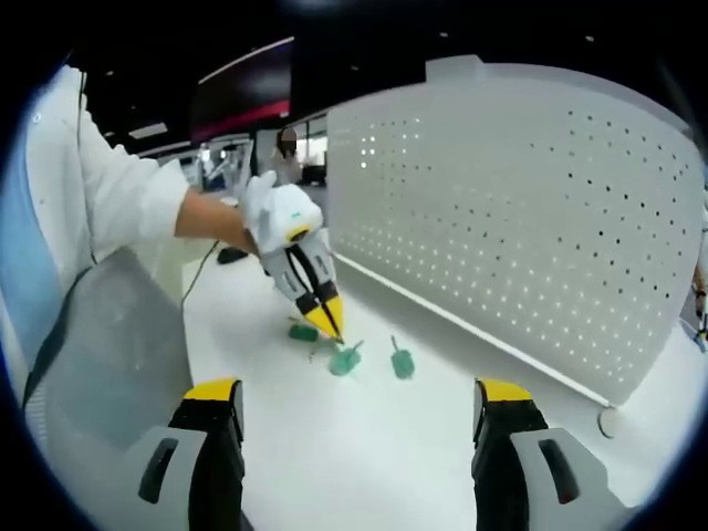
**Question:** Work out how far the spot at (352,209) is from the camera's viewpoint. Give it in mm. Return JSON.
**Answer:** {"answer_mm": 496}

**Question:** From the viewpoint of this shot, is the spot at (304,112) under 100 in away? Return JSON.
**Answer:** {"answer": false}

